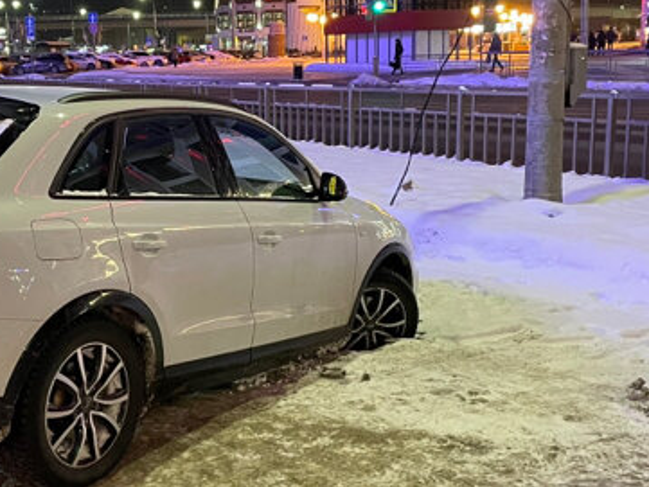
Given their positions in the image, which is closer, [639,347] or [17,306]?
[17,306]

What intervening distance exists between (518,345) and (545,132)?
4580mm

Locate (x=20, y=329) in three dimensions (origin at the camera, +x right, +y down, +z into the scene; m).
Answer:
(-1.20, 0.34, 3.94)

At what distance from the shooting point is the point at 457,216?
10374mm

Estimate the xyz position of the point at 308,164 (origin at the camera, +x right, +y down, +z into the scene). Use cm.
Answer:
(-10, -46, 591)

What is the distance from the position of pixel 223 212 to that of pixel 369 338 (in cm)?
186

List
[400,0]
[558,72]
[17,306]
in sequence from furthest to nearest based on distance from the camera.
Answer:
1. [400,0]
2. [558,72]
3. [17,306]

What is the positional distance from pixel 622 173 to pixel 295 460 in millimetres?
10268

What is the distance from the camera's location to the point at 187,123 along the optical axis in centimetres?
517

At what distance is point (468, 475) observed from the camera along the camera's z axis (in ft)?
15.2

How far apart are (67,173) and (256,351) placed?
4.76 feet

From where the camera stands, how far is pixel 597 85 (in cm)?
3228

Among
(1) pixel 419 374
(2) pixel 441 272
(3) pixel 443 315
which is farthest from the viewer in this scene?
(2) pixel 441 272

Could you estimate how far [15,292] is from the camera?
3.90 metres

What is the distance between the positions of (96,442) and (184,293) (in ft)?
2.59

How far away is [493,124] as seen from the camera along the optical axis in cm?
1850

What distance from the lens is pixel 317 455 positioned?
4817mm

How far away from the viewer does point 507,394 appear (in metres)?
5.73

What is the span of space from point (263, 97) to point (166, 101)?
15051mm

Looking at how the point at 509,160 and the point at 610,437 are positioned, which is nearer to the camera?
the point at 610,437

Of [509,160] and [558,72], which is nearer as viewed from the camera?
[558,72]

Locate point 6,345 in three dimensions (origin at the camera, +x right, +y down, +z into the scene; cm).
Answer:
(-124, 40, 390)

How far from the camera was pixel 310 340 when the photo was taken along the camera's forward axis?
222 inches
